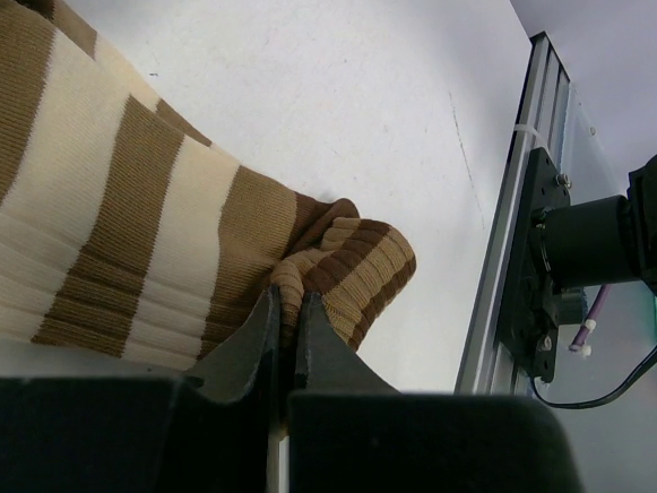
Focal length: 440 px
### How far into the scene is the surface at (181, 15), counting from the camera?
About 6.7 inches.

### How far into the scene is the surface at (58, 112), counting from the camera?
About 4.4 inches.

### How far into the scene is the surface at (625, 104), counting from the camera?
About 21.3 inches.

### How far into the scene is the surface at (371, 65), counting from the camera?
About 10.1 inches.

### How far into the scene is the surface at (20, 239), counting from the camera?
About 4.2 inches.

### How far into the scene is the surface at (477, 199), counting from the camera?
About 12.5 inches.

